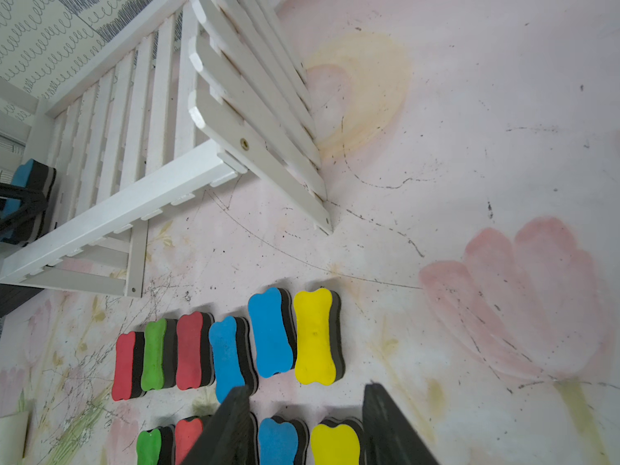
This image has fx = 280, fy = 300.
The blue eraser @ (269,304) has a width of 3.9 centimeters.
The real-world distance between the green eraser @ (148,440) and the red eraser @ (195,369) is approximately 8.8 centimeters.
